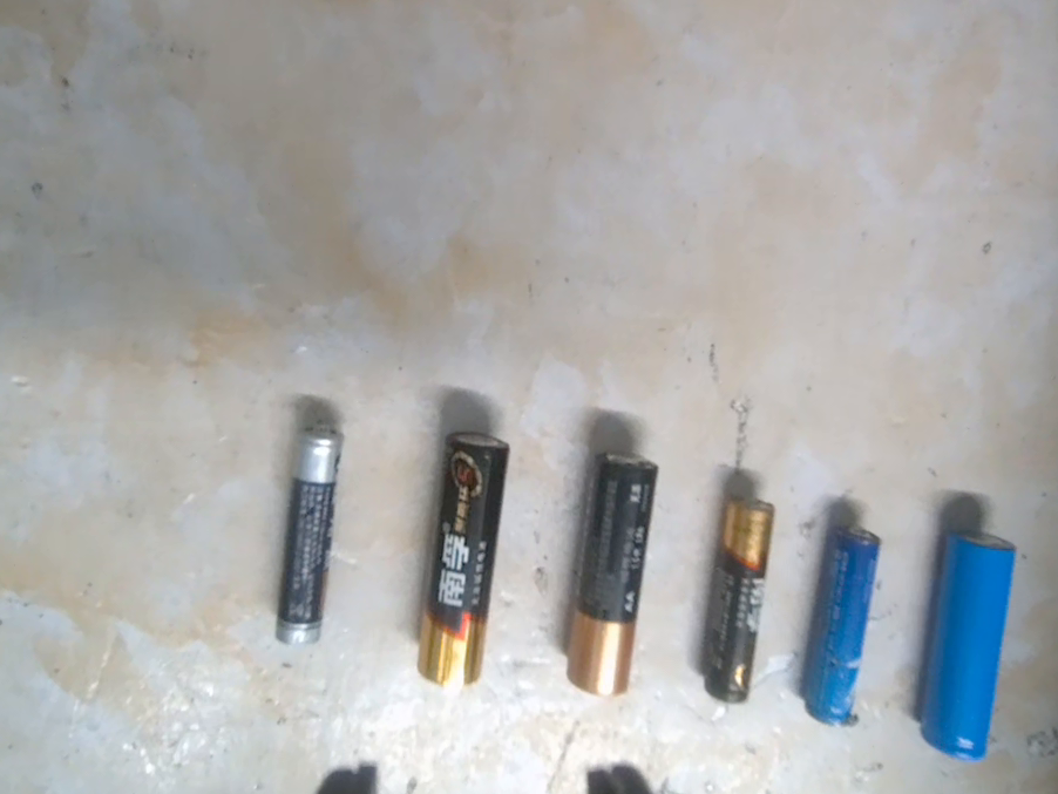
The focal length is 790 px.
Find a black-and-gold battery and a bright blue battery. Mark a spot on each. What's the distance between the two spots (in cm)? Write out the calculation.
Black-and-gold battery: at (619, 510), depth: about 16.6 cm
Bright blue battery: at (979, 558), depth: about 18.0 cm
Gap across the image: about 8.6 cm
Depth gap = 18.0 - 16.6 = 1.4 cm
Straight-line distance = sqrt(gap across the image^2 + depth gap^2) = sqrt(8.6^2 + 1.4^2) = 8.7 cm
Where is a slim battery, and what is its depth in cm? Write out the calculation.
Position in the image: (472, 486)
Edges: (447, 686), (477, 434)
Size in the image = sqrt((477 - 447)^2 + (686 - 434)^2) = 254 px
Real size: about 5.0 cm
Depth = focal length * real size / size in the image = 790 * 5.0 / 254 = 15.6 cm
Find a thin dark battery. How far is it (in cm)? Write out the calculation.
Position in the image: (745, 535)
Edges: (724, 700), (750, 500)
Size in the image = sqrt((750 - 724)^2 + (700 - 500)^2) = 202 px
Real size: about 4.3 cm
Depth = focal length * real size / size in the image = 790 * 4.3 / 202 = 16.8 cm
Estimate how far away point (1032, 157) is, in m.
0.184
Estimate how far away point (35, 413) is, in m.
0.161
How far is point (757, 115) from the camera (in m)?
0.175
